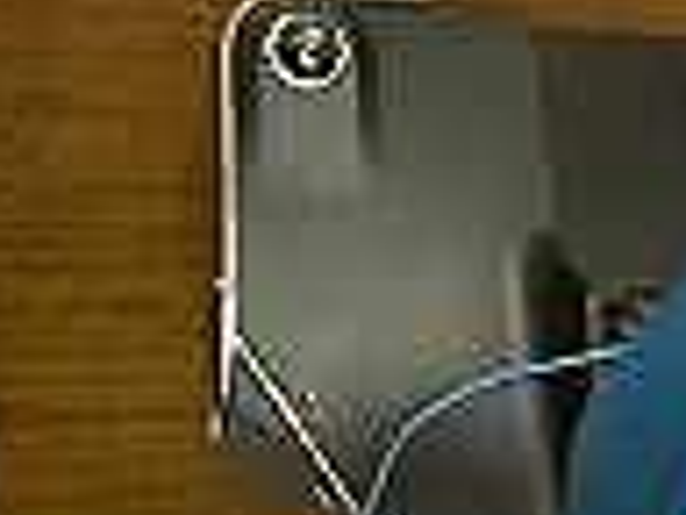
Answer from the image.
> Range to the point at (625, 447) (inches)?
Estimated at 5.0in.
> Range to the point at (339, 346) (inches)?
Estimated at 16.7in.
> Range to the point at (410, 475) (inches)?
Estimated at 16.0in.
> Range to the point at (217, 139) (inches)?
Estimated at 19.9in.
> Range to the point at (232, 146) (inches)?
Estimated at 17.9in.
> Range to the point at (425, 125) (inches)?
Estimated at 18.4in.
